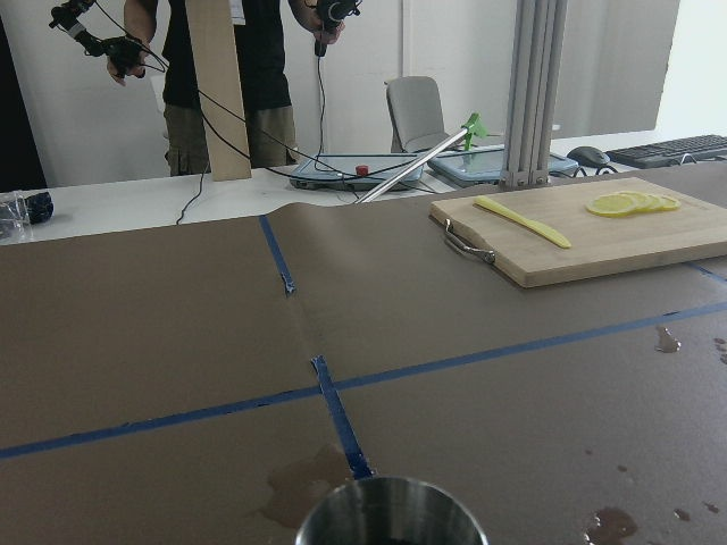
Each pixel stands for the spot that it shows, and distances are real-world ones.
Q1. Kindly provide the distance between the point at (100,262) and the point at (298,486).
A1. ~41.3cm

Q2. Give me the depth of the point at (526,292).
A2. It's roughly 50.0cm from the lens.

Q3. Could you estimate how far the point at (357,502) is from the camera?
A3. Roughly 15.8cm.

Q4. I'm checking: the point at (473,380) further than 82cm from the camera? Write 1 for yes and 0 for no.
A4. 0

Q5. What distance is the point at (298,486) from the camera at?
A5. Its depth is about 29.8cm.

Q6. Does the point at (100,262) lie beyond 90cm of the camera? Write 1 for yes and 0 for no.
A6. 0

